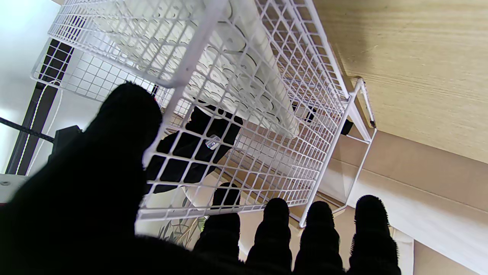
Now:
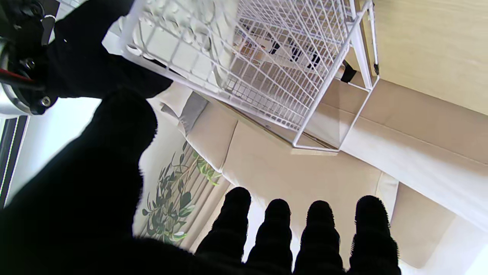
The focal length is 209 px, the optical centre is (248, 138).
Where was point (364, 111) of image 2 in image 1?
[366, 163]
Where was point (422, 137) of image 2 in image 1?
[430, 190]
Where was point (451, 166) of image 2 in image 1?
[467, 221]
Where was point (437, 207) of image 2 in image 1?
[459, 265]
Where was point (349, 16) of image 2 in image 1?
[343, 96]
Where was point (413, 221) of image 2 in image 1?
out of view
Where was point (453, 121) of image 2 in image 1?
[460, 172]
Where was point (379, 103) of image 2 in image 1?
[380, 155]
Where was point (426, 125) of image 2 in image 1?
[433, 177]
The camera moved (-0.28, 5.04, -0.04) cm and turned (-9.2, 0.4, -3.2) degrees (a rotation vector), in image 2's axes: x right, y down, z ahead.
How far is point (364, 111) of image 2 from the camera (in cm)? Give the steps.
In image 1: (366, 163)
Lens distortion: small
Corrected for the turn = (366, 163) rotated by (9.2, -0.4, 3.2) degrees = (362, 136)
Parallax in y = 136 - 111 = 25 px
Pixels from centre = 136 - 138 = -2 px
Depth = (focal length * move down - pixels from centre * move ahead) / parallax = (209 * 5.04 - (-2) * (-0.04)) / 25 = (1053.36 - 0.08) / 25 = 1053.28 / 25 = 42.1 cm
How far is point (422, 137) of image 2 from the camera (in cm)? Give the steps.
In image 1: (430, 190)
Lens distortion: small
Corrected for the turn = (430, 190) rotated by (9.2, -0.4, 3.2) degrees = (420, 165)
Parallax in y = 165 - 137 = 28 px
Pixels from centre = 165 - 138 = 27 px
Depth = (focal length * move down - pixels from centre * move ahead) / parallax = (209 * 5.04 - 27 * (-0.04)) / 28 = (1053.36 - (-1.08)) / 28 = 1054.44 / 28 = 37.7 cm
